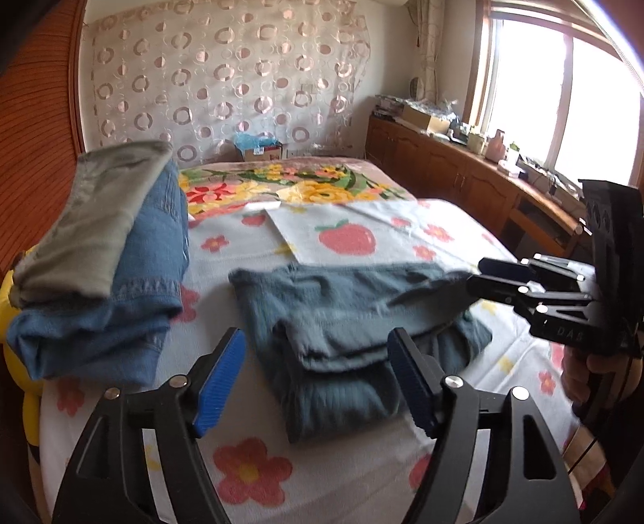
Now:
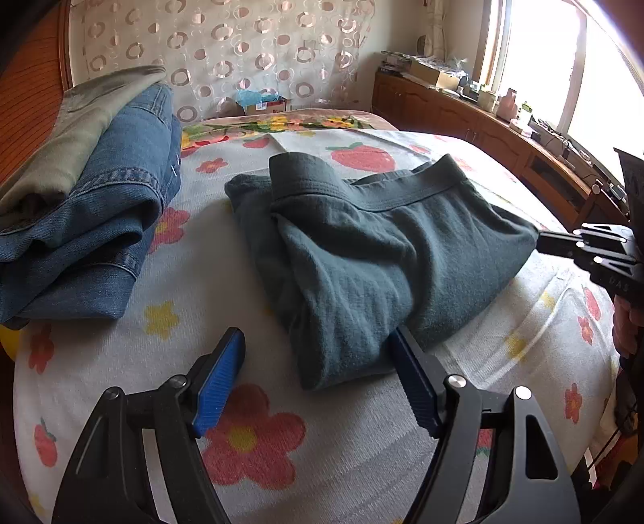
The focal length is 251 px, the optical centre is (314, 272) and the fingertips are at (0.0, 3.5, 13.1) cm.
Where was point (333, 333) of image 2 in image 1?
[310, 410]
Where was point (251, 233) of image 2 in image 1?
[251, 324]
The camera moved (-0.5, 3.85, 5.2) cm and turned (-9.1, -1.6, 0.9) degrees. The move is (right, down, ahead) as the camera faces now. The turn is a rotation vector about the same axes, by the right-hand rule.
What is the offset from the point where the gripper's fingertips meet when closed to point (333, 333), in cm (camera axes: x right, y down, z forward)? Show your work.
Same point in image 1: (310, 410)
Lens distortion: too large to triangulate
Depth: about 10.6 cm
Right of the camera = (x - centre x) * depth / focal length = (333 - 314) * 10.6 / 251 = 0.8 cm
Down from the camera = (y - centre y) * depth / focal length = (333 - 272) * 10.6 / 251 = 2.6 cm
From the fingertips = (right, down, depth) - fingertips = (0.8, 2.6, 10.6) - (0.0, 3.5, 13.1) = (0.8, -0.9, -2.5) cm
Between the fingers? maybe
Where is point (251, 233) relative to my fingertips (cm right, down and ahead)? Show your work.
Same point in image 1: (251, 324)
Lens distortion: too large to triangulate
Depth: about 16.0 cm
Right of the camera: about -4.2 cm
Down from the camera: about -2.5 cm
From the fingertips = (right, down, depth) - fingertips = (-4.2, -2.5, 16.0) - (0.0, 3.5, 13.1) = (-4.2, -6.0, 2.9) cm
Between the fingers? no
